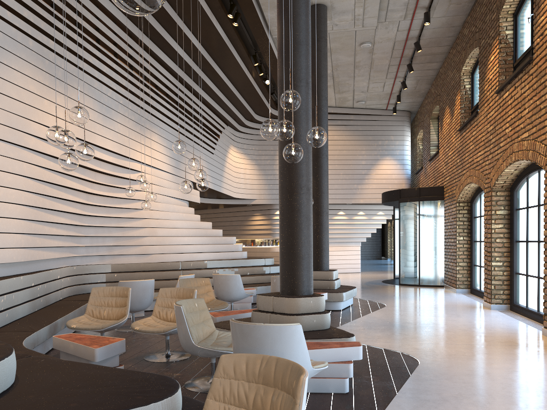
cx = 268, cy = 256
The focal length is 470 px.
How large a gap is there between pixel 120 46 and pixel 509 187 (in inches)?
294

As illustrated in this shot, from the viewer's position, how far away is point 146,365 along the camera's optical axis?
5.02m

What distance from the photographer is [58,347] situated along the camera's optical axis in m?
4.69

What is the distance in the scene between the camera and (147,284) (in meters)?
6.99

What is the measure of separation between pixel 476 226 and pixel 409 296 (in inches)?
89.8

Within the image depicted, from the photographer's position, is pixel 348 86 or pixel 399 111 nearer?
pixel 348 86

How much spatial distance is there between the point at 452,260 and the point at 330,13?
6488 millimetres

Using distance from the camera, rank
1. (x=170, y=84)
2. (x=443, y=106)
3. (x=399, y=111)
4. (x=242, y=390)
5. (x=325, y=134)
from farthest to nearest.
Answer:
(x=399, y=111) > (x=443, y=106) > (x=170, y=84) > (x=325, y=134) > (x=242, y=390)

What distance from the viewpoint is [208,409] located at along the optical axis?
7.27ft

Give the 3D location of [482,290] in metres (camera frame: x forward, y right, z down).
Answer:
(10.58, 4.82, 0.78)

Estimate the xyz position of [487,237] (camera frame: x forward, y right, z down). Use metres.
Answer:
(8.85, 4.13, -0.35)

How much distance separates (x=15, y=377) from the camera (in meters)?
2.63

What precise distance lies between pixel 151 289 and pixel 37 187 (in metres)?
2.10

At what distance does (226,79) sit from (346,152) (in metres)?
6.34

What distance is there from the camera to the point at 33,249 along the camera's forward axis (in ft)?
20.9

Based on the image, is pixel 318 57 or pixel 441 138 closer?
pixel 318 57

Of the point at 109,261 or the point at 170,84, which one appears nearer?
the point at 109,261

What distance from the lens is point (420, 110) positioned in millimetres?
16987

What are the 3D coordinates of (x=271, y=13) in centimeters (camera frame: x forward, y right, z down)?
(968, 7, -500)

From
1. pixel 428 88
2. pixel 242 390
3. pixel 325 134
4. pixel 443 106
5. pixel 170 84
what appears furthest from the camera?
pixel 428 88

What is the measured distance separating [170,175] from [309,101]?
615cm

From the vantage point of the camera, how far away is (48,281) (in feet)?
23.7

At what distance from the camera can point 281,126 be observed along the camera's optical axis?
378 cm
